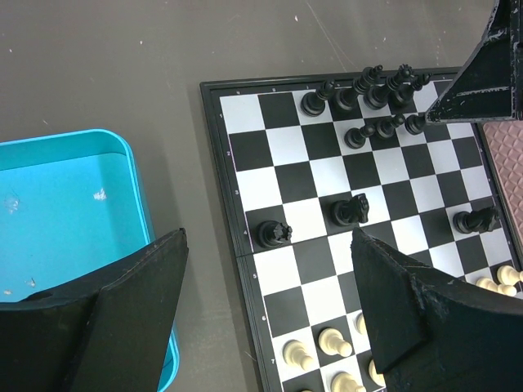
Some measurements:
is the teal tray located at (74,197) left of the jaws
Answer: Yes.
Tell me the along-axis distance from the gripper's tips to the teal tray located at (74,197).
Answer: 83 mm.
